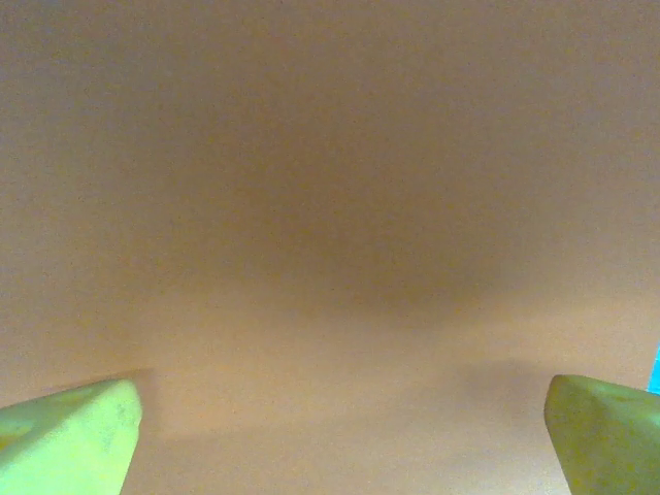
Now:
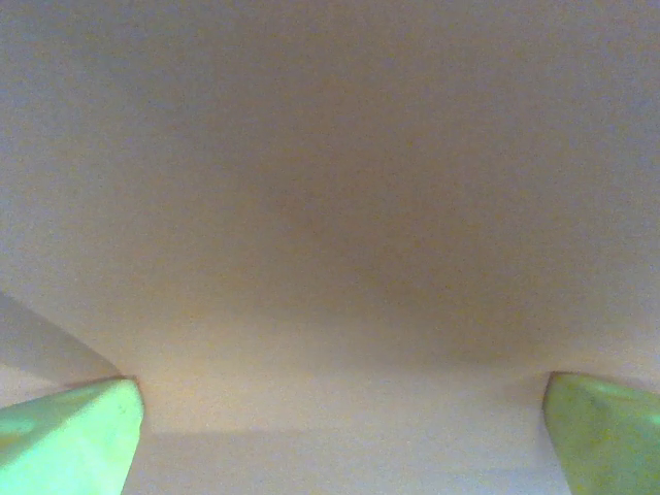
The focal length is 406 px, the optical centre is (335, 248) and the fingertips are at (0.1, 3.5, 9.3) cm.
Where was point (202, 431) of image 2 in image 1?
[197, 430]
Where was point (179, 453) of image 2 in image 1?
[175, 451]
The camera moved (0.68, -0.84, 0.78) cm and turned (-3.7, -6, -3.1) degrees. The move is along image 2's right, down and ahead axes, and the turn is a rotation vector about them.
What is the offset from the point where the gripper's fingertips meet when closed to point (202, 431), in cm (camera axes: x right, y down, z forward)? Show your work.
Same point in image 1: (197, 430)
Lens distortion: small
Without the rotation = (197, 430) rotated by (3.7, 6, 3.1) degrees = (237, 388)
Disparity in y = 388 - 431 = -43 px
Pixels from centre = 388 - 248 = 140 px
Depth = (focal length * move down - pixels from centre * move ahead) / disparity = (406 * (-0.84) - 140 * 0.78) / (-43) = (-341.04 - 109.2) / (-43) = -450.24 / (-43) = 10.5 cm
Right of the camera = (x - centre x) * depth / focal length = (202 - 335) * 10.5 / 406 = -3.4 cm
Down from the camera = (y - centre y) * depth / focal length = (431 - 248) * 10.5 / 406 = 4.7 cm
Offset = (right, down, depth) - fingertips = (-3.4, 4.7, 10.5) - (0.1, 3.5, 9.3) = (-3.5, 1.2, 1.2) cm
If I closed now, would that point be between the fingertips? maybe
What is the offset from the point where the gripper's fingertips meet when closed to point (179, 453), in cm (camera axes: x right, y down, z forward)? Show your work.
Same point in image 1: (175, 451)
Lens distortion: small
Without the rotation = (175, 451) rotated by (3.7, 6, 3.1) degrees = (217, 406)
Disparity in y = 406 - 453 = -47 px
Pixels from centre = 406 - 248 = 158 px
Depth = (focal length * move down - pixels from centre * move ahead) / disparity = (406 * (-0.84) - 158 * 0.78) / (-47) = (-341.04 - 123.24) / (-47) = -464.28 / (-47) = 9.9 cm
Right of the camera = (x - centre x) * depth / focal length = (179 - 335) * 9.9 / 406 = -3.8 cm
Down from the camera = (y - centre y) * depth / focal length = (453 - 248) * 9.9 / 406 = 5.0 cm
Offset = (right, down, depth) - fingertips = (-3.8, 5.0, 9.9) - (0.1, 3.5, 9.3) = (-3.9, 1.5, 0.6) cm
If I closed now, would that point be between the fingertips? maybe
